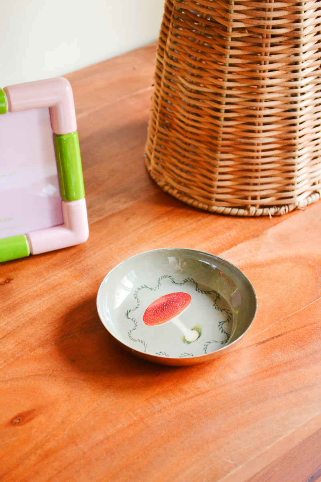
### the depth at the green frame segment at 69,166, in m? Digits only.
0.614

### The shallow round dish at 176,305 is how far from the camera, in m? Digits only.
0.600

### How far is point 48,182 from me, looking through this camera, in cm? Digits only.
62.5

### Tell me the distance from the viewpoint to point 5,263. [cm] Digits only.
65.0

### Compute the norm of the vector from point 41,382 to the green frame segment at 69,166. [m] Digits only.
0.175

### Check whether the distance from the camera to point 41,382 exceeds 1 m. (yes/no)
no

